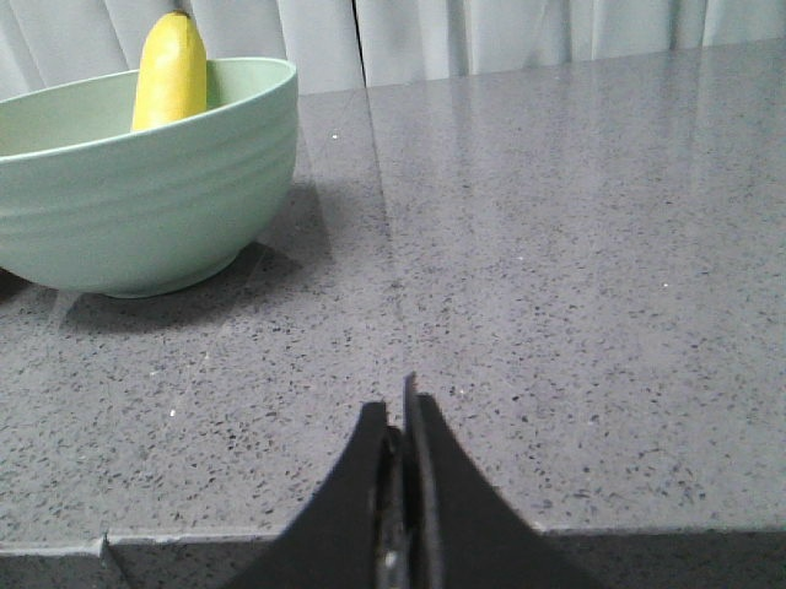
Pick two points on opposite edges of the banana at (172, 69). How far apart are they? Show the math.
Physical span ≈ 3.9 cm
Edge pixels: (140, 69), (205, 69)
Span in pixels = 205 - 140 = 65 px
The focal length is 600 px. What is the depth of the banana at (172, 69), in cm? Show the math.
Depth = focal length × physical span / span in pixels = 600 × 3.9 / 65 = 36.0 cm
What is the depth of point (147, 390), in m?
0.26
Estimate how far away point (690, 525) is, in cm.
17.3
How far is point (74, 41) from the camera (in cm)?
74.0
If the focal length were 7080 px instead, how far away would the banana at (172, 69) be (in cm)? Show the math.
Depth = focal length × physical span / span in pixels = 7080 × 3.9 / 65 = 424.8 cm
